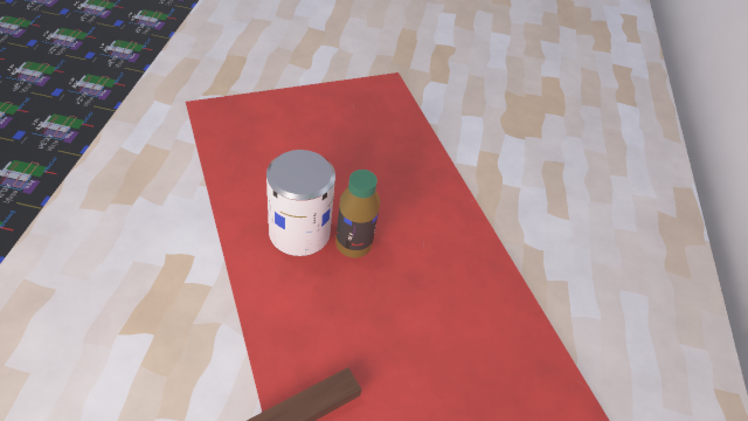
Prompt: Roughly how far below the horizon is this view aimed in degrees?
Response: 50 deg.

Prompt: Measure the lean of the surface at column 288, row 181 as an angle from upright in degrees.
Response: 90 deg.

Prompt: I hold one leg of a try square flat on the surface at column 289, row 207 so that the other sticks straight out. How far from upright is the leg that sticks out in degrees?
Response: 90 deg.

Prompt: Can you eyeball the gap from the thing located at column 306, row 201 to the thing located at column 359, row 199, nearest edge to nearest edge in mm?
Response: 8 mm.

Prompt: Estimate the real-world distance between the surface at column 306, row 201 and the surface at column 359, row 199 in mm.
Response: 57 mm.

